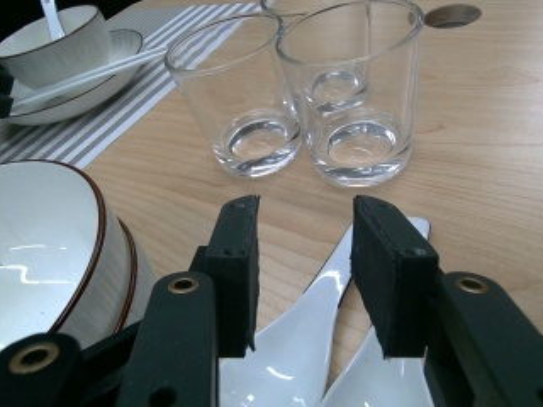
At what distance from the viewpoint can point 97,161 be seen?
1.060 ft

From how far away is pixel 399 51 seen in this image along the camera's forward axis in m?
0.161

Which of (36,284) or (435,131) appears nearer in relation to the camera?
(36,284)

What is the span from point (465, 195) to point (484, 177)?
18mm

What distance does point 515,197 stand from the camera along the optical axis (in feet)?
0.628

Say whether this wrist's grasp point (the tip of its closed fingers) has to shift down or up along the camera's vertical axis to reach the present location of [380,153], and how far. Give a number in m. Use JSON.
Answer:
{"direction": "up", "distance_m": 0.037}

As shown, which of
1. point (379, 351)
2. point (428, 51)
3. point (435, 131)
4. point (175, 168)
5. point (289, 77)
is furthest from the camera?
point (428, 51)

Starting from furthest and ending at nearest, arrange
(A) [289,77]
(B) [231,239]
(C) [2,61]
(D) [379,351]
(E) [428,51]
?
(C) [2,61] → (E) [428,51] → (A) [289,77] → (D) [379,351] → (B) [231,239]

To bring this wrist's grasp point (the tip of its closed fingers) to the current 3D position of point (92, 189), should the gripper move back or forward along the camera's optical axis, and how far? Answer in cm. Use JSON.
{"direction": "forward", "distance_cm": 2.3}

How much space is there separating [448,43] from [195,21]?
341 millimetres

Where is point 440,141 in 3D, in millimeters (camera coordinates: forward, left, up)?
(233, -108, 39)

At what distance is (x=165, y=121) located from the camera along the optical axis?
34.0 centimetres

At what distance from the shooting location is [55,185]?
0.154 metres

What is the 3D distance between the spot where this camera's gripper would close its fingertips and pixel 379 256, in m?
0.033

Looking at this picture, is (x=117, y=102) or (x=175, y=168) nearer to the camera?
(x=175, y=168)

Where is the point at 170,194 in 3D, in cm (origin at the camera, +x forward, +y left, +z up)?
(26.7, 7.3, 0.7)

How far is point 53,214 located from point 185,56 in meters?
0.130

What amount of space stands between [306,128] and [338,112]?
28mm

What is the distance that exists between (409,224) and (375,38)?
0.534 ft

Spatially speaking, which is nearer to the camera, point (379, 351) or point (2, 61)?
point (379, 351)

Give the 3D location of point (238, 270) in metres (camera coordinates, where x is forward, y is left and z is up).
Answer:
(0.075, 0.007, -0.014)

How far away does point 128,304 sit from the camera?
0.421 feet

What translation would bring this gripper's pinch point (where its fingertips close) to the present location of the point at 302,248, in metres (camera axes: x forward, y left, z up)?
(0.093, -0.008, -0.016)

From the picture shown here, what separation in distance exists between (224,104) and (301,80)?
0.165 ft

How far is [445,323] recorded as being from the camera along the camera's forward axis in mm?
67

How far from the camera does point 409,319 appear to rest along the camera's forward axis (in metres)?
0.076

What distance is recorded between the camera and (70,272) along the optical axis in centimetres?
16.3
